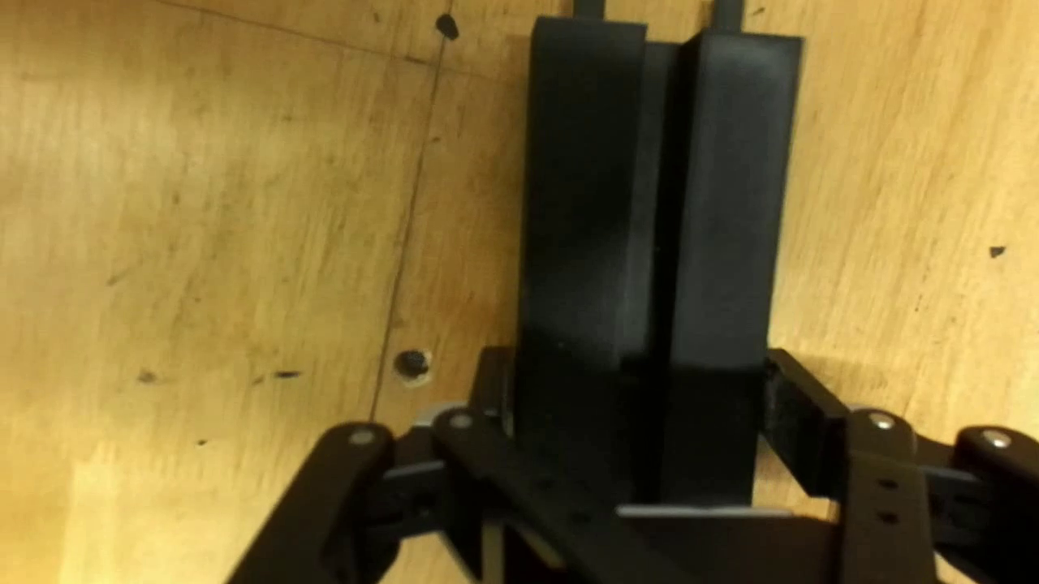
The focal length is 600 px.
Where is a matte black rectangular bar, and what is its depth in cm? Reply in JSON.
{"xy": [737, 70], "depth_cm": 13.5}
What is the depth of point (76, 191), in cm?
15.4
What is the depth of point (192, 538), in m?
0.167
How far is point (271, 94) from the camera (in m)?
0.153
